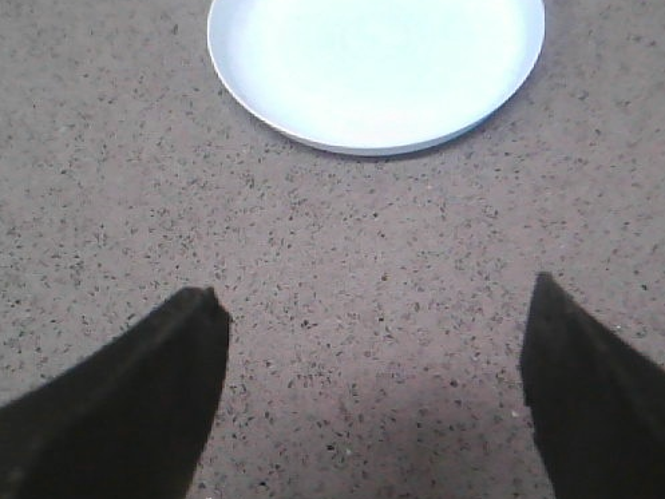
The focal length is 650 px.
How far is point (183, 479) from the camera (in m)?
0.097
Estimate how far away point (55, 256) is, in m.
0.311
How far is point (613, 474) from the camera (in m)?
0.083
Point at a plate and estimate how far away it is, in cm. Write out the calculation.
Location: (375, 27)
Edge pixels: (208, 32), (543, 32)
Apparent span = 543 - 208 = 335 px
Physical span ≈ 18.2 cm
Depth = focal length * physical span / apparent span = 650 * 18.2 / 335 = 35.3 cm
